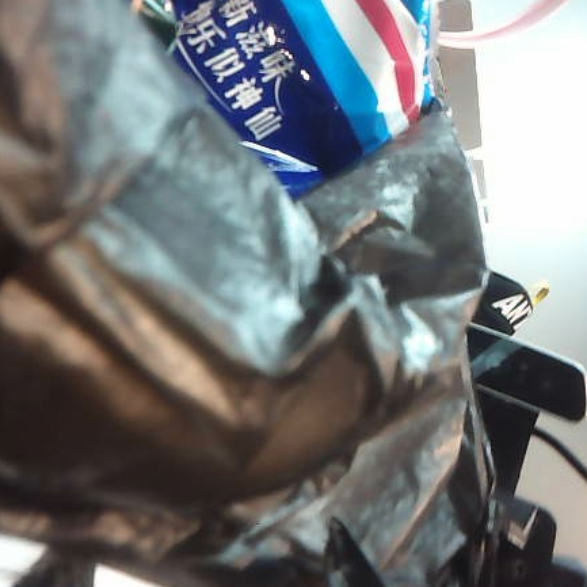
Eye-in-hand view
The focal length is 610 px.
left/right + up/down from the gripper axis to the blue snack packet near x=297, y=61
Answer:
right by 1.6 cm, up by 5.3 cm
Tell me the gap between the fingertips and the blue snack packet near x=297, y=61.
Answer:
12.8 cm
